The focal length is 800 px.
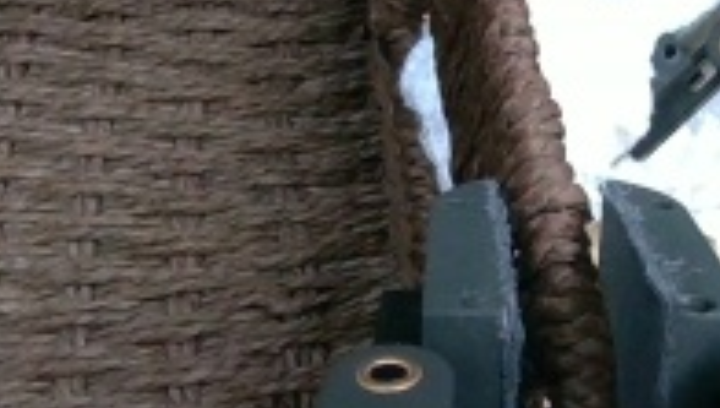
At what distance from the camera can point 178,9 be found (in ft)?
0.822

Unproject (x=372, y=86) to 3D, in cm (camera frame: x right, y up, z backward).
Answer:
(0.4, 3.4, -23.0)

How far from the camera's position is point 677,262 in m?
0.079

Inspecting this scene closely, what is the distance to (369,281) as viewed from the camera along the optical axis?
21.5cm

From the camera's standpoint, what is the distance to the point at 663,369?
0.073 meters

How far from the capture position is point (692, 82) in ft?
0.505

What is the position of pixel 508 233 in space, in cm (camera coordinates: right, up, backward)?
(1.8, -0.4, -9.6)

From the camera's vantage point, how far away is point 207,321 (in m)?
0.211

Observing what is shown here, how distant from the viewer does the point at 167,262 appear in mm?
218

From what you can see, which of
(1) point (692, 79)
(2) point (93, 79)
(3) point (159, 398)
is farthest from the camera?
(2) point (93, 79)

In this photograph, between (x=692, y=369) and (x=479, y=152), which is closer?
(x=692, y=369)

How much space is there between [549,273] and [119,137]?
0.167 metres

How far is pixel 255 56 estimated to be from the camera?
0.243 meters

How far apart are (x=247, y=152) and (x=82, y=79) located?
53 mm

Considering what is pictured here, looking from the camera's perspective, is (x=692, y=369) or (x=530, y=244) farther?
(x=530, y=244)

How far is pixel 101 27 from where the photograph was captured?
248mm

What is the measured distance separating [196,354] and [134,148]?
6.2 centimetres

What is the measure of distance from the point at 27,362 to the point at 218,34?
104 mm

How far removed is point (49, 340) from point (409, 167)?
0.101 metres

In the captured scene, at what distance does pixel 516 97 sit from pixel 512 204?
0.054ft

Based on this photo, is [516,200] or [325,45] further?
[325,45]

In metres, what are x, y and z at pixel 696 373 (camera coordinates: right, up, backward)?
(0.032, -0.016, -0.071)

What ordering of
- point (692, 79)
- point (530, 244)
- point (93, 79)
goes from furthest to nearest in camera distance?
point (93, 79) → point (692, 79) → point (530, 244)
